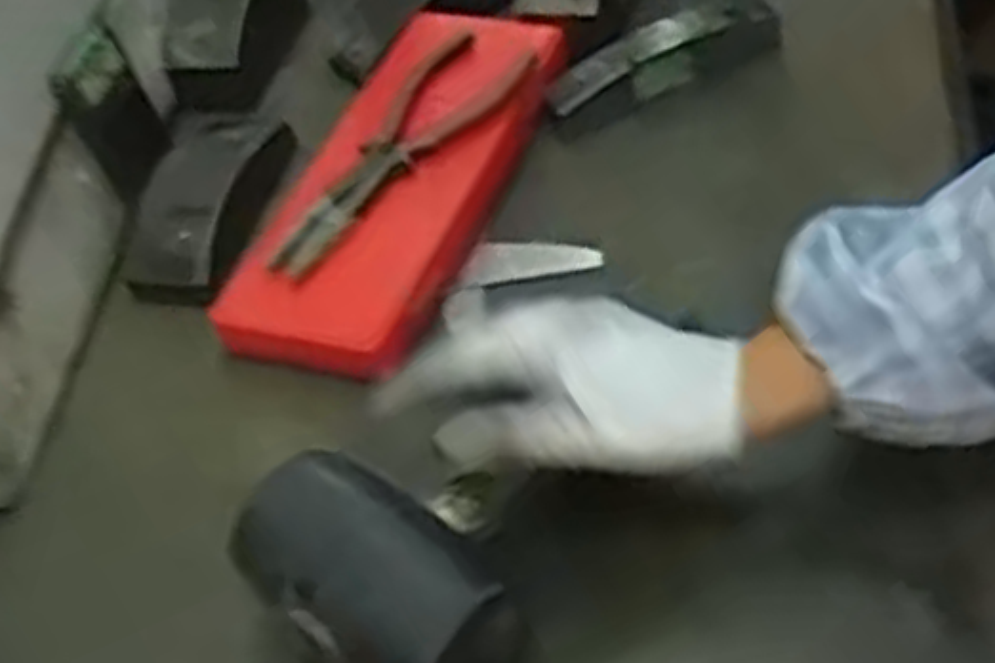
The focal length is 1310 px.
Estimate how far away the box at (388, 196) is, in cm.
70.4
